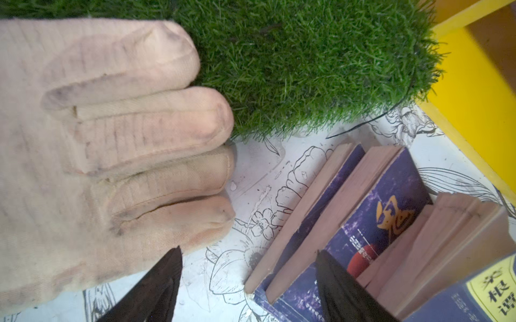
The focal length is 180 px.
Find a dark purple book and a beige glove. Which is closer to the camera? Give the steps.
Dark purple book: at (387, 210), depth ≈ 14.2 cm
Beige glove: at (104, 134), depth ≈ 9.5 cm
Comparison: 9.5 < 14.2
Answer: beige glove
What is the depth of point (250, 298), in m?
0.137
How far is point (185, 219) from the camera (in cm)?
12.2
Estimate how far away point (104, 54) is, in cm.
8.8
